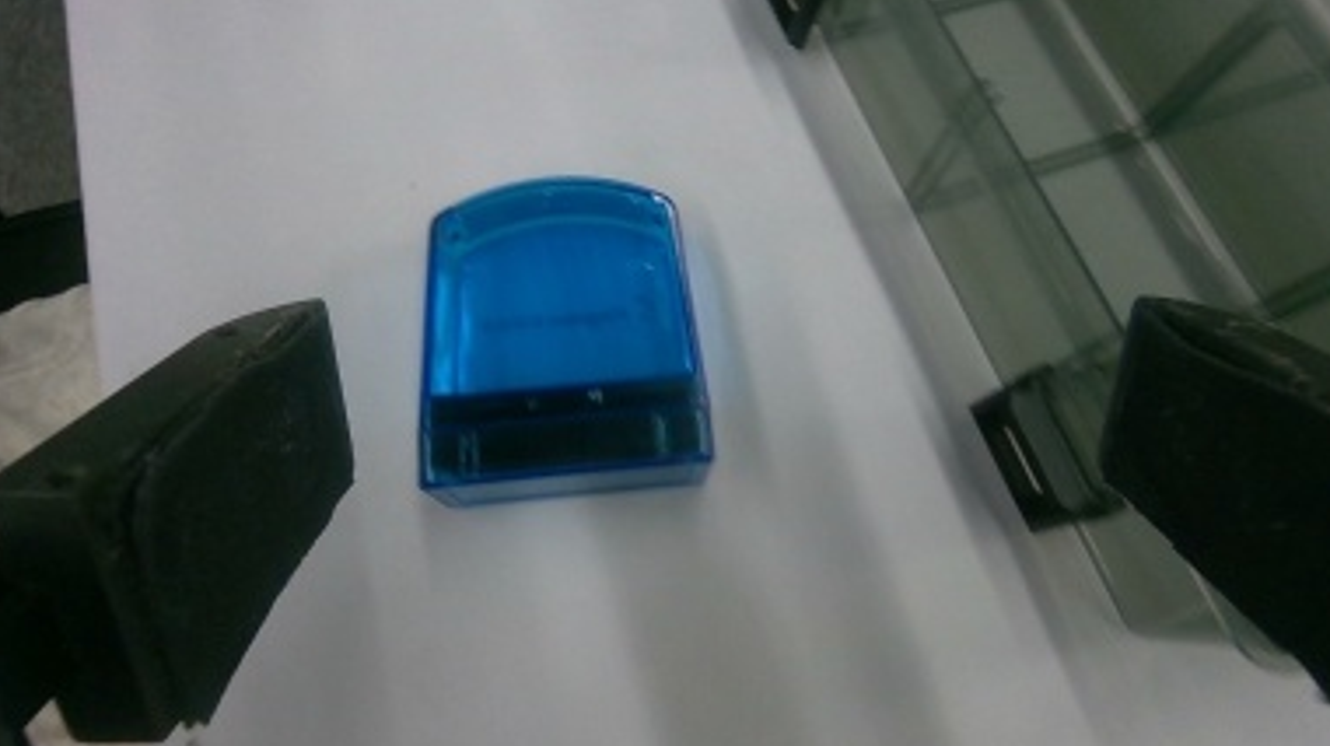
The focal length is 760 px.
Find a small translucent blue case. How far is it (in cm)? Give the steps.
Location: (561, 334)
Edge pixels: (424, 347), (696, 325)
Apparent size = sqrt((696 - 424)**2 + (347 - 325)**2) = 273 px
Real size ~ 4.9 cm
Depth = focal length * real size / apparent size = 760 * 4.9 / 273 = 13.6 cm
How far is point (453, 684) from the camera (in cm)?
13.3
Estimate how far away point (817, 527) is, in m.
0.144
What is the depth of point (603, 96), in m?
0.177
